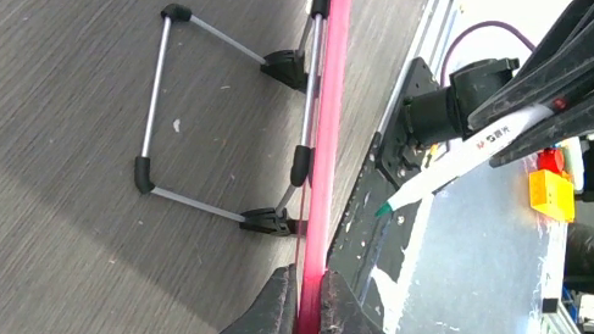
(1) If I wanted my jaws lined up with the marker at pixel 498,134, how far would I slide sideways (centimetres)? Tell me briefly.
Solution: Best guess: 7.3 cm right.
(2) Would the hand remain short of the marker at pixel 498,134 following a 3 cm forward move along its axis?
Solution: Yep.
